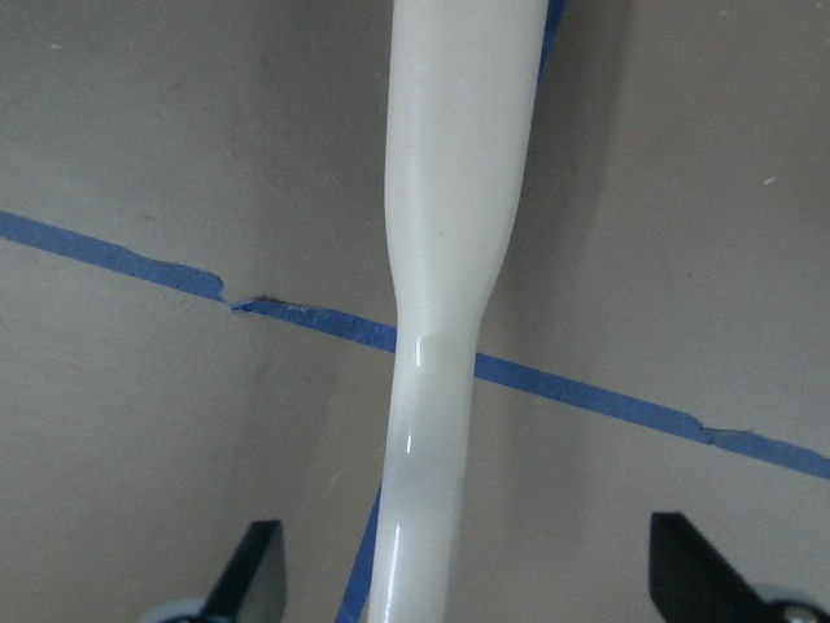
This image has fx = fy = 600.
- Hey, is the brush handle at (464, 55) within 26 centimetres of your fingertips right now? Reply YES or NO.
- YES
